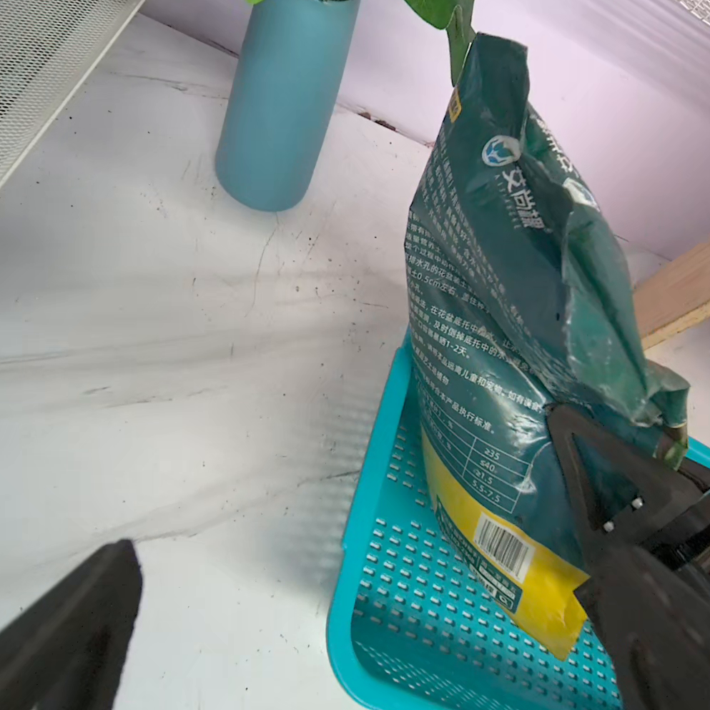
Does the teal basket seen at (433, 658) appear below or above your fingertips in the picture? below
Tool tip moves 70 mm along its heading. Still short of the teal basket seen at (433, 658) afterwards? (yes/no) yes
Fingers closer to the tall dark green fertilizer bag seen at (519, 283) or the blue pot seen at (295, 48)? the tall dark green fertilizer bag
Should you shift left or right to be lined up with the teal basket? right
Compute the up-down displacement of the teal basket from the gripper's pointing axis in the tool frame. down: 292 mm
